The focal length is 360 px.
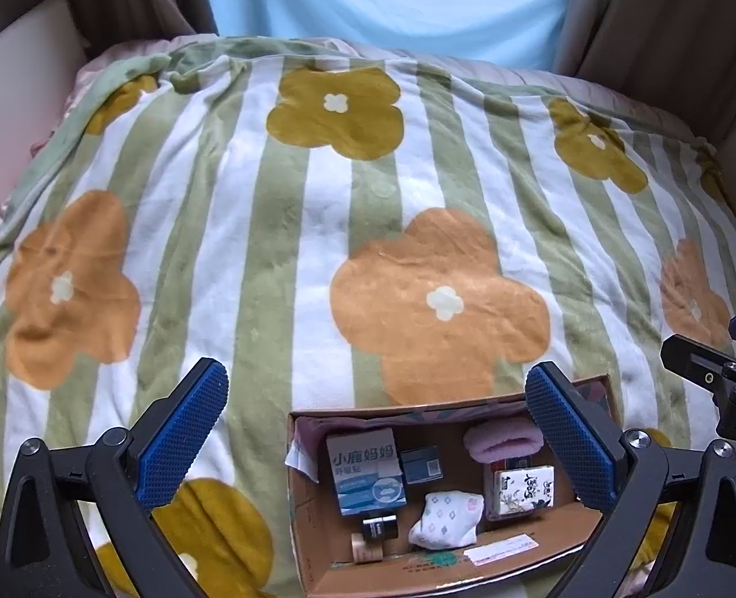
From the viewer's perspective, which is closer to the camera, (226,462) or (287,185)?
(226,462)

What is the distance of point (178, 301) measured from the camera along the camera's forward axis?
0.401 meters

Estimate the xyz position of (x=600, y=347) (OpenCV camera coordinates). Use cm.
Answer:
(33.4, 7.6, 43.4)

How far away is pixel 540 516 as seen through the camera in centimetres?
31.8

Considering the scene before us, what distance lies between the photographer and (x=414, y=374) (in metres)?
0.397

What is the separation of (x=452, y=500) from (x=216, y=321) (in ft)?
1.076

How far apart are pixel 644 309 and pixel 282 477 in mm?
604

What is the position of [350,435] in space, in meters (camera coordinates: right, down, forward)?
(-0.017, 0.133, 0.329)

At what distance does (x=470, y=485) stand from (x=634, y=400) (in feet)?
0.952

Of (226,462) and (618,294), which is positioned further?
(618,294)

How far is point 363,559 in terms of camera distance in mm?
293

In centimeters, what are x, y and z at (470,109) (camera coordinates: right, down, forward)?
(21.3, -39.0, 64.5)

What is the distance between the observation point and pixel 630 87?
701mm

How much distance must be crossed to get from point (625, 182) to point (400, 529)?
0.799 meters

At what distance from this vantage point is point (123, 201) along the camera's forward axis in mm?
403

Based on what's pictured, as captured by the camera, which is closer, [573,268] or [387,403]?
[387,403]

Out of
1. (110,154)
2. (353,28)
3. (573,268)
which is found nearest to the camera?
(110,154)

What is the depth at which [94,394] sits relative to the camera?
12.82 inches

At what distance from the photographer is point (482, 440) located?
0.334 metres

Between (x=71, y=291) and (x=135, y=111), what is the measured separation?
29.9 cm

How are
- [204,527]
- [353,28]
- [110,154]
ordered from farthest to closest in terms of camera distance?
[353,28], [110,154], [204,527]

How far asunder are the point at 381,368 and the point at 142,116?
51.7cm

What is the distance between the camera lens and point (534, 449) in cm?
32.6
